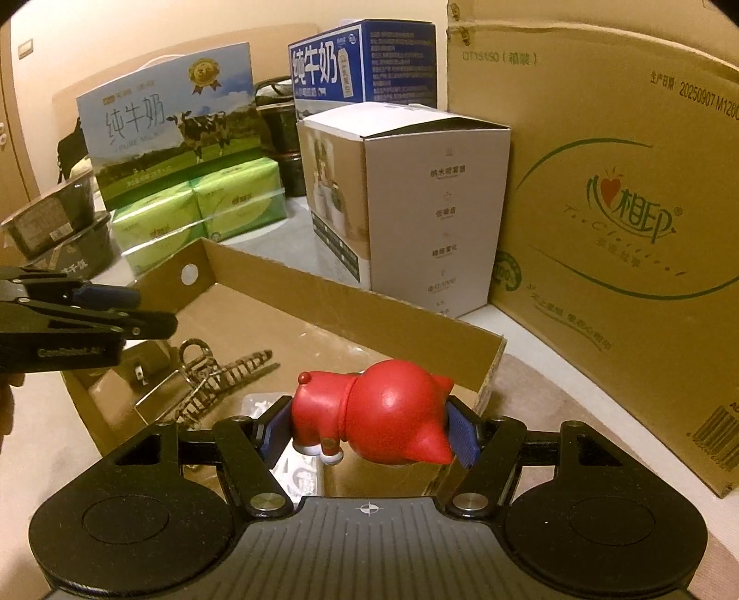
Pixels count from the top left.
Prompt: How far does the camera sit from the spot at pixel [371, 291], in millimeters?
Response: 255 millimeters

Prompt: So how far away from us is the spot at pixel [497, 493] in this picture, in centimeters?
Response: 5.9 centimeters

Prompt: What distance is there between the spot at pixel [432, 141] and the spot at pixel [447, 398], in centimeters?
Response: 16.6 centimeters

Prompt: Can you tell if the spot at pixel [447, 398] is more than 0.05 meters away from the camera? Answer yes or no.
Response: yes

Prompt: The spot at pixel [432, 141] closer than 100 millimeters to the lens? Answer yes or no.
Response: no

